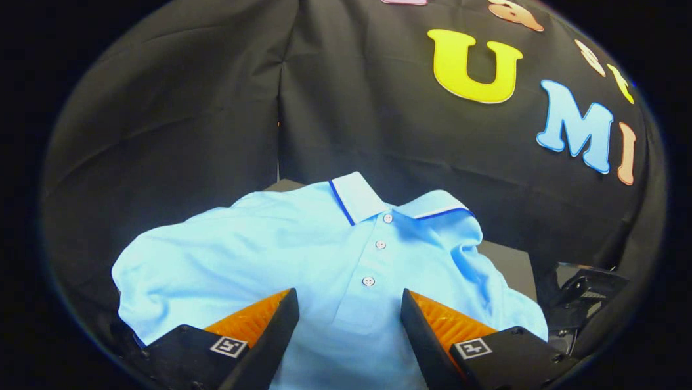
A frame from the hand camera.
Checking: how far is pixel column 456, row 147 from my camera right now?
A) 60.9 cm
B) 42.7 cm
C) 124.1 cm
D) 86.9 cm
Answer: A)
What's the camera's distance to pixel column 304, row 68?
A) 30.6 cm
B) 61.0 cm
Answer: B)
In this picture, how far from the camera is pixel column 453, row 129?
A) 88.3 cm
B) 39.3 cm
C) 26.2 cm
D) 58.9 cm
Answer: D)
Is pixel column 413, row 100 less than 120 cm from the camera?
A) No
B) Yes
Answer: B)
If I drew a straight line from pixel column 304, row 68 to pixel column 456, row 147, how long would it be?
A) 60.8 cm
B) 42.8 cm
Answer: A)
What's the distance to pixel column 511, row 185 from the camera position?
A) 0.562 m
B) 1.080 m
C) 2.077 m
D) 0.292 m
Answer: A)
